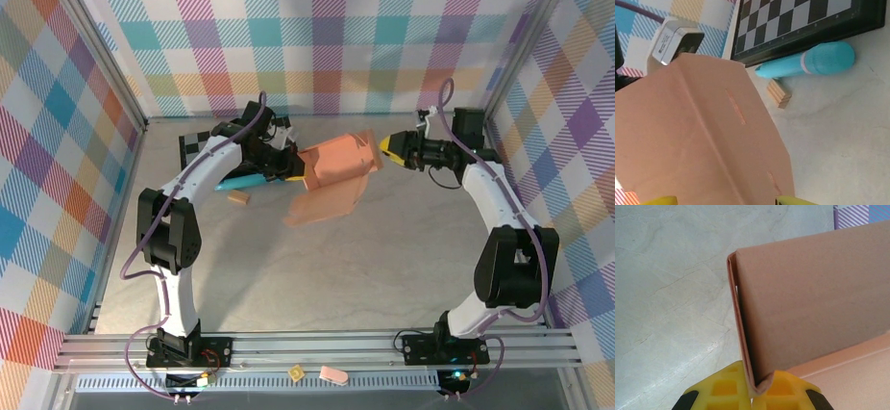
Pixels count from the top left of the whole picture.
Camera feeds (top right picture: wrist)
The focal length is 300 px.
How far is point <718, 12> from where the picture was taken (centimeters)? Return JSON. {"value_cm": 86.9}
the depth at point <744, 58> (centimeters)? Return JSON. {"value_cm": 61.6}
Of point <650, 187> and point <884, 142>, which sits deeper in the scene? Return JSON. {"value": "point <884, 142>"}
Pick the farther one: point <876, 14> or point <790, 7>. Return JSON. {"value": "point <790, 7>"}
